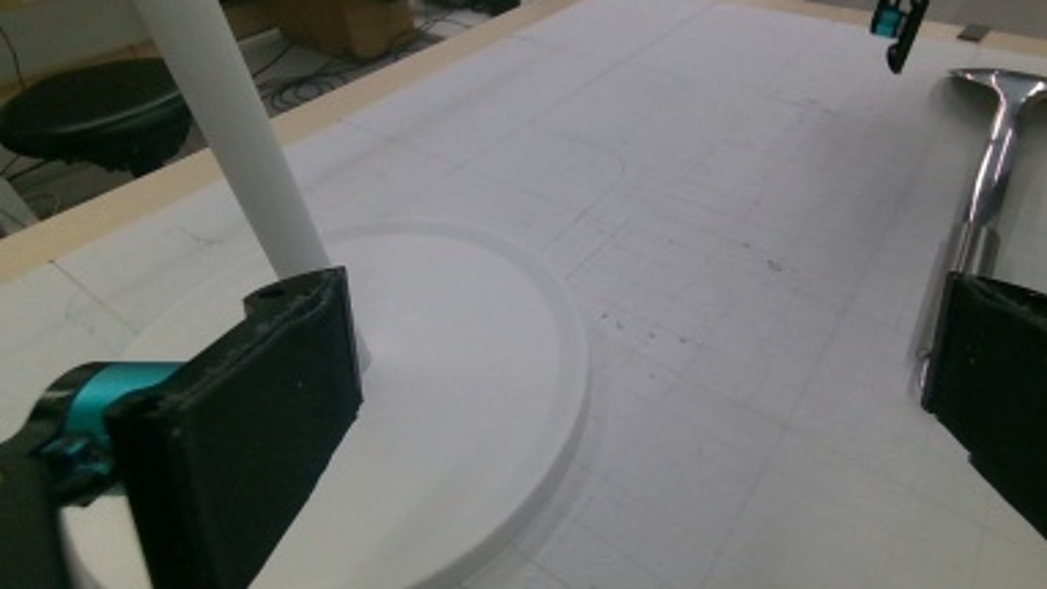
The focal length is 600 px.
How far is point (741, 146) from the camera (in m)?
0.406
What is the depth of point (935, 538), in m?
0.203
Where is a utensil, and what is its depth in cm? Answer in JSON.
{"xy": [993, 165], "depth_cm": 37.3}
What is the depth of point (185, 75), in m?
0.164
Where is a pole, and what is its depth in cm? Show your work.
Position in the image: (217, 108)
Edge pixels: (190, 110), (251, 79)
Size in the image = √((251 − 190)² + (110 − 79)²) = 68 px
Physical size ≈ 1.9 cm
Distance = focal length × physical size / size in the image = 600 × 1.9 / 68 = 16.8 cm
